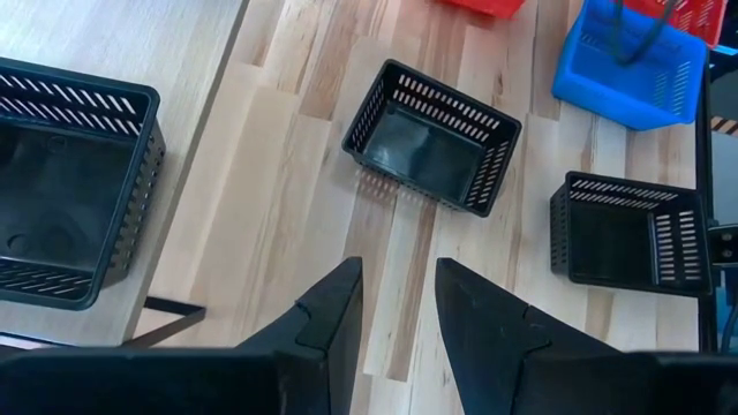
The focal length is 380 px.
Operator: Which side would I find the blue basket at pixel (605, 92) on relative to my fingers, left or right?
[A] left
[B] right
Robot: [B]
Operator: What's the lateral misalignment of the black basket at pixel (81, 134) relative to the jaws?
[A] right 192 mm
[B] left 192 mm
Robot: [B]
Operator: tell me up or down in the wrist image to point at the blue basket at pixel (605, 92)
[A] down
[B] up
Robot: [B]
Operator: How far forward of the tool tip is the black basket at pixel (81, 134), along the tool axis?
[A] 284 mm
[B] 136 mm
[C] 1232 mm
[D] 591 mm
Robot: [B]
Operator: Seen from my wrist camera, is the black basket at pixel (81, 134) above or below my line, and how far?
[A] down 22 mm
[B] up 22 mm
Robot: [B]
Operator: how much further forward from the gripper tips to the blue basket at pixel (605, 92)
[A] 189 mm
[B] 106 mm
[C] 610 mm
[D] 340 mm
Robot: [D]
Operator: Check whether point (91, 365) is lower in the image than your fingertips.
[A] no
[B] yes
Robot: [B]
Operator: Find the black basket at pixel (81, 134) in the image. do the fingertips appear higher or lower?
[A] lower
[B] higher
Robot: [A]
